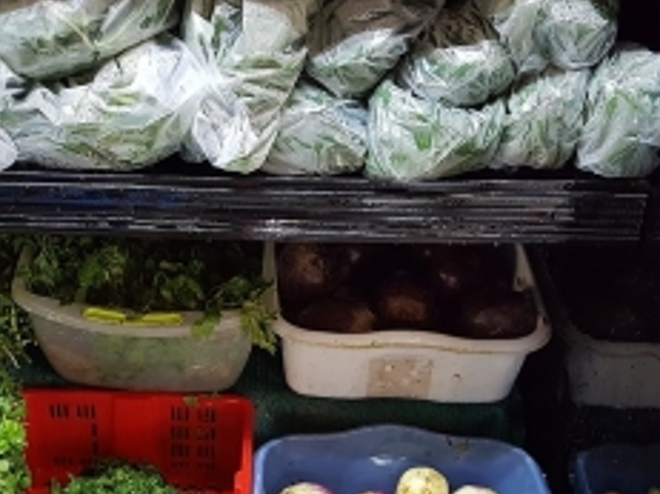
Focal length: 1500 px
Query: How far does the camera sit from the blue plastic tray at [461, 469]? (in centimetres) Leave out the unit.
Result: 171.5
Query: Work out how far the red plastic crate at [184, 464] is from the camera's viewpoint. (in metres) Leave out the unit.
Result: 1.799
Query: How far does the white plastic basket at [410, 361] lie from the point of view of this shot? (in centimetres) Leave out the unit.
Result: 168.9
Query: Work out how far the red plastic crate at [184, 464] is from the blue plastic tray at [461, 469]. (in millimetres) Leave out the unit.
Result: 329
